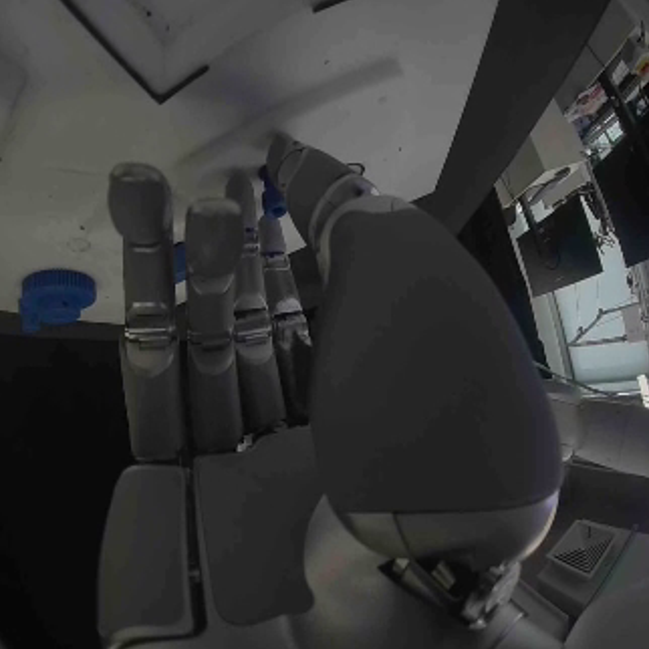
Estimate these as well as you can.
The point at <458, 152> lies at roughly 0.182 meters from the camera.
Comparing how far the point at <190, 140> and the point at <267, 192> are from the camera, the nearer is the point at <190, 140>.
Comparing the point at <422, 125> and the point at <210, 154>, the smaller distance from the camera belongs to the point at <210, 154>.
